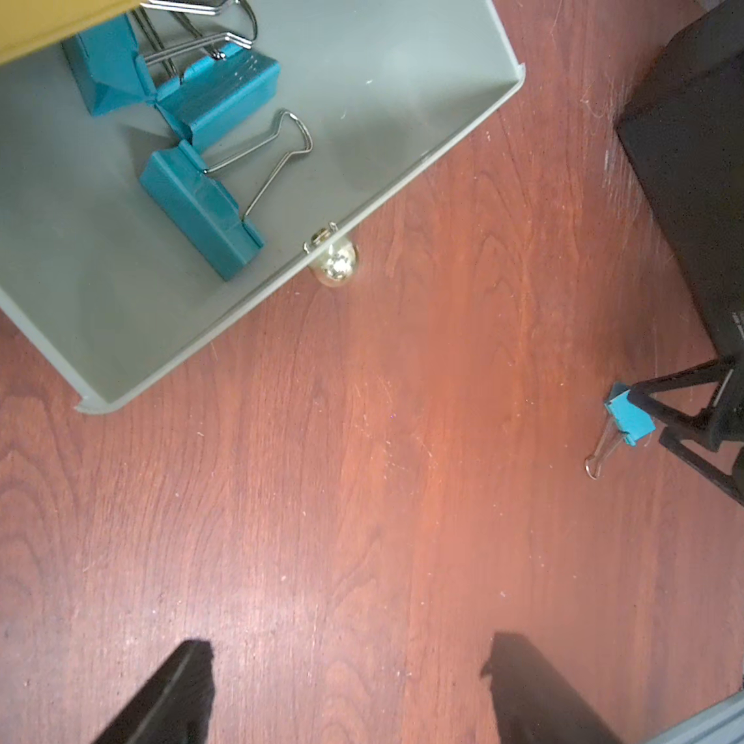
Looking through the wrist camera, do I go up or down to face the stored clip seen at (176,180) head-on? up
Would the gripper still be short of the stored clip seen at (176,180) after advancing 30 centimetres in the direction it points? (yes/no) No
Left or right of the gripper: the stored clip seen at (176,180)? left
